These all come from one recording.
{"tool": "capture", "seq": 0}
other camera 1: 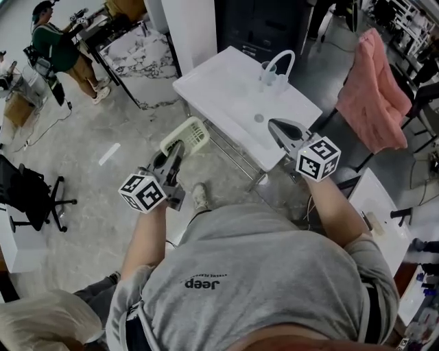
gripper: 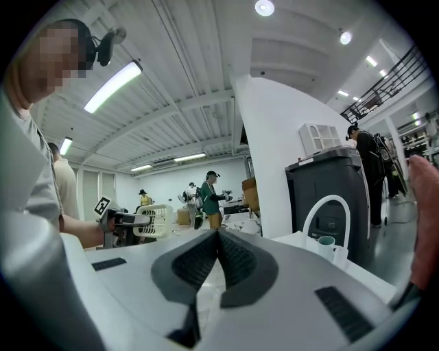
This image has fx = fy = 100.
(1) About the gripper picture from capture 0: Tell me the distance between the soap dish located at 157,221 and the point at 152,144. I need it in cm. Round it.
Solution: 353 centimeters
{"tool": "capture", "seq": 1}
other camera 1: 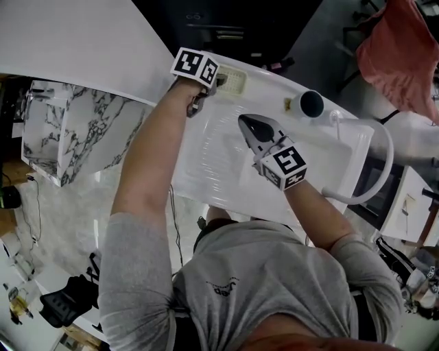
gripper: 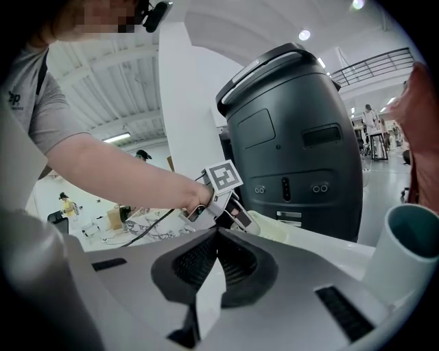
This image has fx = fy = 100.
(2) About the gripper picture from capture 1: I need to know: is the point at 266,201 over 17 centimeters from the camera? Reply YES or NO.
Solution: YES
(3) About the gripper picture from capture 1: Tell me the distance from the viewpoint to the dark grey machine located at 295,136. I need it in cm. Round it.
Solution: 27 centimeters
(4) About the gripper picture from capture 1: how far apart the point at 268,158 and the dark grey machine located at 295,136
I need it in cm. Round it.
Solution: 12 centimeters
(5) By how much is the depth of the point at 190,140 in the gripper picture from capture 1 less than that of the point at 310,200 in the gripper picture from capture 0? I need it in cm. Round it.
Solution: 14 centimeters
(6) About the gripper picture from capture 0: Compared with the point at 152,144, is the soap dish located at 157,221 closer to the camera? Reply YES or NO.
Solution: YES
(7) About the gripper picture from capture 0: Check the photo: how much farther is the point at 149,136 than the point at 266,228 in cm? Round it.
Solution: 167 centimeters
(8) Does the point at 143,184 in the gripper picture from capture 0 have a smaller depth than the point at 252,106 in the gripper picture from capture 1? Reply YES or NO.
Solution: NO
